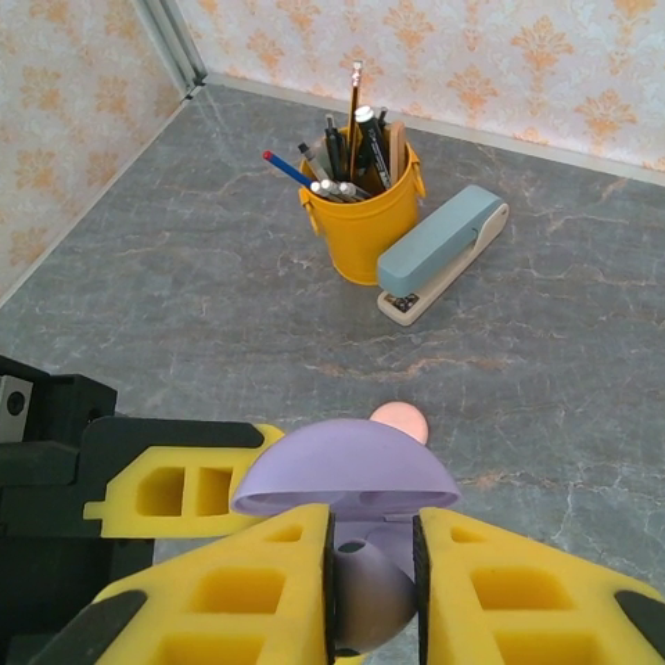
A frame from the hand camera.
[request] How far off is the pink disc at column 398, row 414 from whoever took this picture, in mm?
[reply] About 433 millimetres from the camera.
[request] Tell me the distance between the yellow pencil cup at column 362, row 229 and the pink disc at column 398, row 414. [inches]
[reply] 6.1 inches
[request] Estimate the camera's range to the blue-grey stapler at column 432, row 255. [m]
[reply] It's 0.460 metres away.
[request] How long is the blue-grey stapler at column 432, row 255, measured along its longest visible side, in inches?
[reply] Probably 5.7 inches.
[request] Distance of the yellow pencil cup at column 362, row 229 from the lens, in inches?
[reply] Around 17.9 inches.
